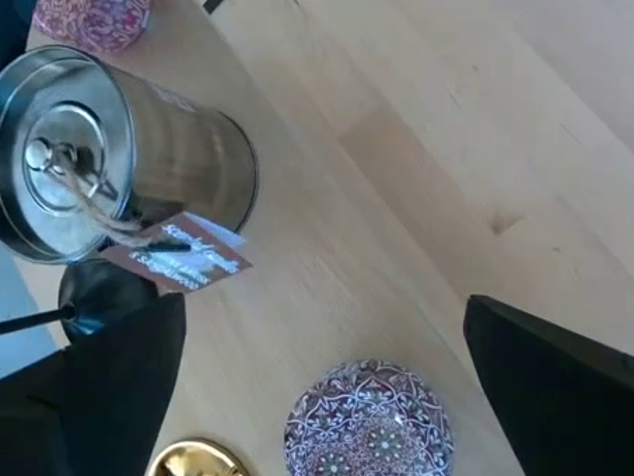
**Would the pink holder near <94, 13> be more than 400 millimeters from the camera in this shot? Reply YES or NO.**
NO

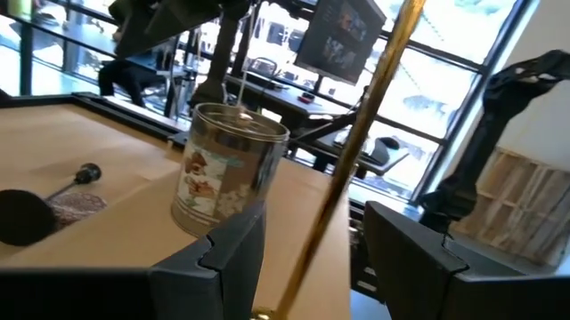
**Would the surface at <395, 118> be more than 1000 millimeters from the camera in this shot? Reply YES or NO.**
YES

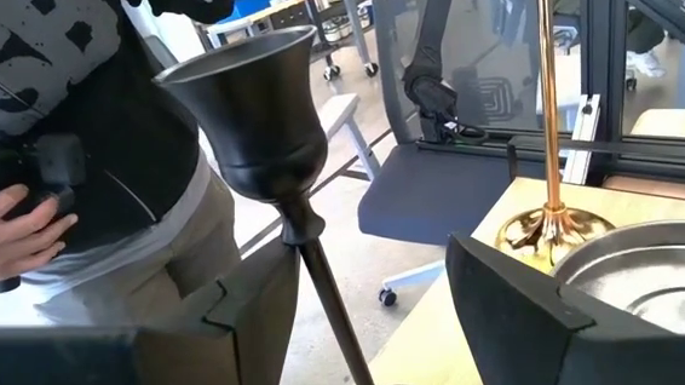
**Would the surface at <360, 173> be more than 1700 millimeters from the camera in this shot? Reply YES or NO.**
YES

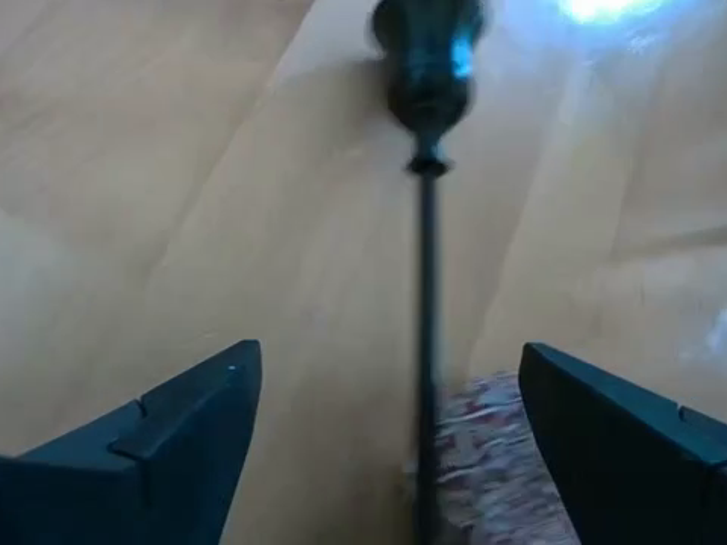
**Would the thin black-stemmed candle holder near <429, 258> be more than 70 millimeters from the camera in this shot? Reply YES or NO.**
YES

